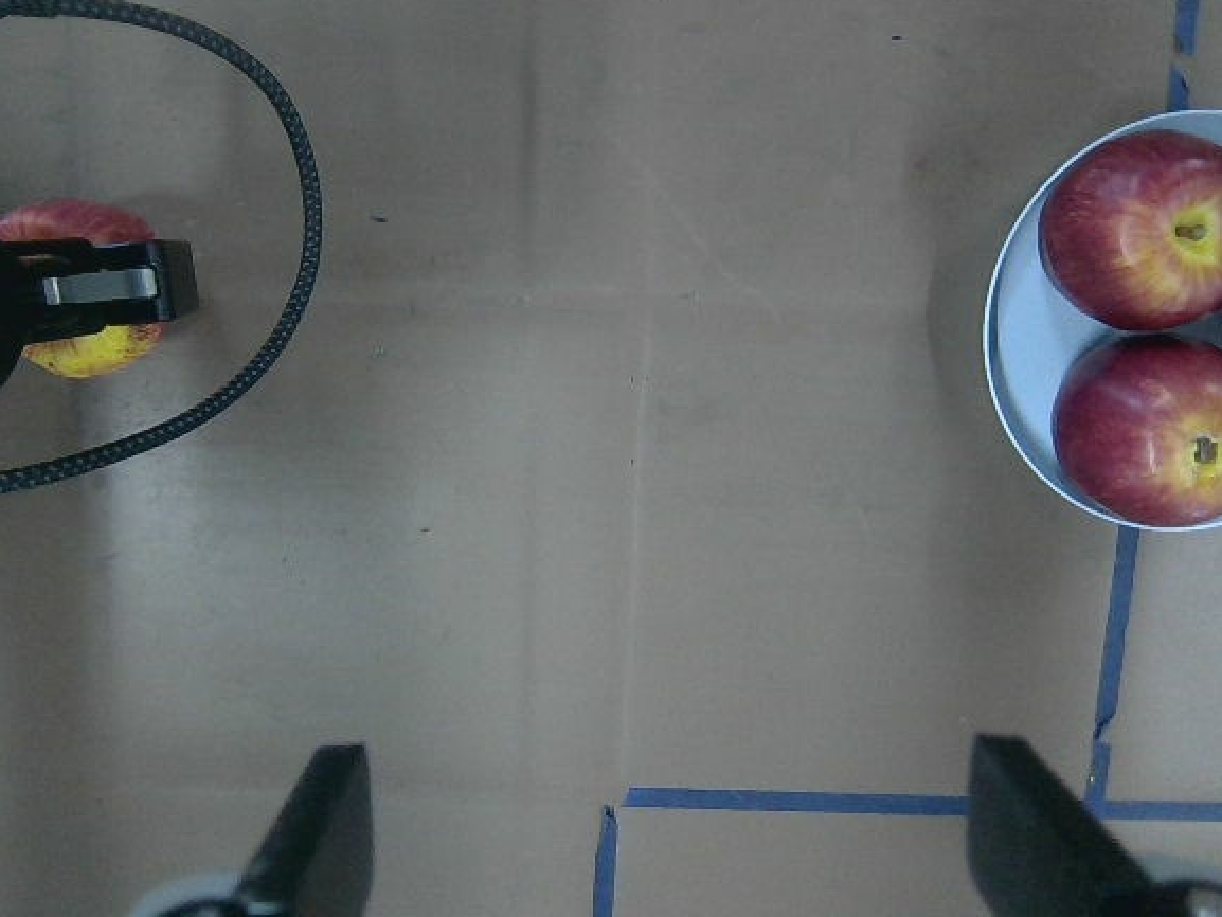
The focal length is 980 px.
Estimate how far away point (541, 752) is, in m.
0.47
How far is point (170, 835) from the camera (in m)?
0.47
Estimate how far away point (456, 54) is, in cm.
42.1
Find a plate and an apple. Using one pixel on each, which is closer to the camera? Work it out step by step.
Plate: at (1036, 333), depth: about 43.5 cm
Apple: at (1153, 223), depth: about 36.8 cm
Depths: 36.8 < 43.5
Closer: apple
